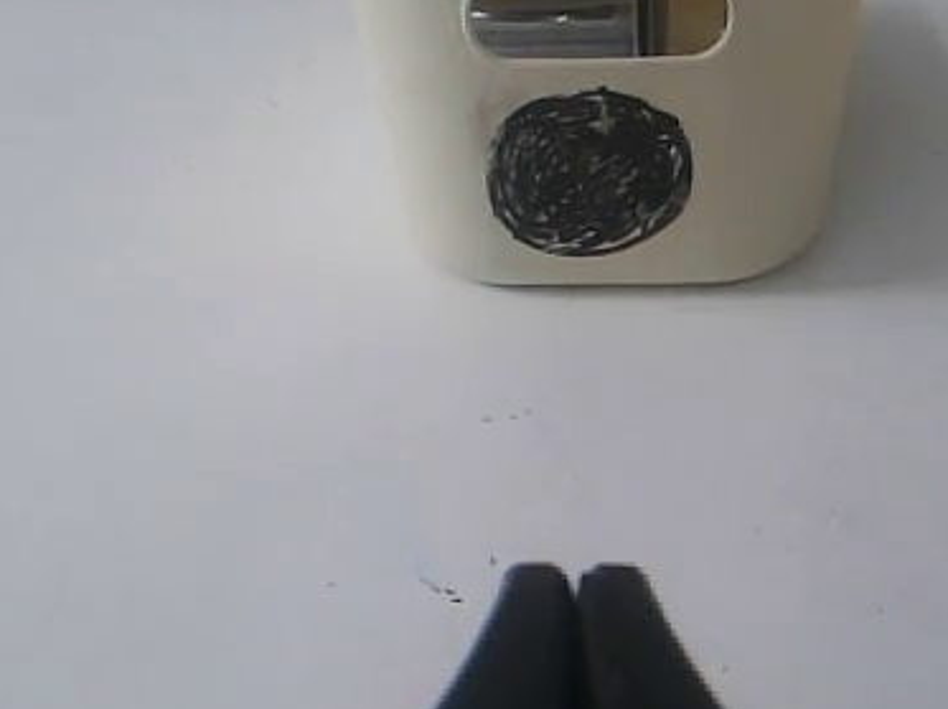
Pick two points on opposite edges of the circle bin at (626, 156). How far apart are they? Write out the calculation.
Real size ≈ 15.5 cm
Edges: (362, 26), (855, 26)
Size in pixels = 855 - 362 = 493 px
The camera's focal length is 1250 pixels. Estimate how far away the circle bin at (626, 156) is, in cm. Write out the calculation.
Distance = focal length * real size / size in pixels = 1250 * 15.5 / 493 = 39.3 cm
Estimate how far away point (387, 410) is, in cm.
39.3
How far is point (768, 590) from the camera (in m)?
0.326
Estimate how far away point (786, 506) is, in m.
0.352
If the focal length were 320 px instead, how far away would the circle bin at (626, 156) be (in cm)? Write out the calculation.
Distance = focal length * real size / size in pixels = 320 * 15.5 / 493 = 10.1 cm
